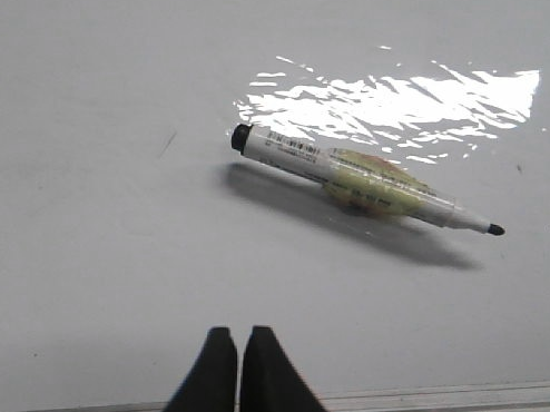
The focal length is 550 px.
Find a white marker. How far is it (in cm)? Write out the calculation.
Location: (363, 179)
Endpoints: (233, 131), (500, 236)
Size in the image = √((500 − 233)² + (236 − 131)²) = 287 px
Actual size ≈ 13.1 cm
Distance from the camera = focal length × actual size ÷ size in the image = 550 × 13.1 ÷ 287 = 25.1 cm
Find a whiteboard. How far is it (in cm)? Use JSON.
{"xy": [51, 211], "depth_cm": 26.8}
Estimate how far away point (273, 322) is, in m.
0.253
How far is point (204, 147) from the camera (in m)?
0.282
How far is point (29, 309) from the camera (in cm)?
25.2
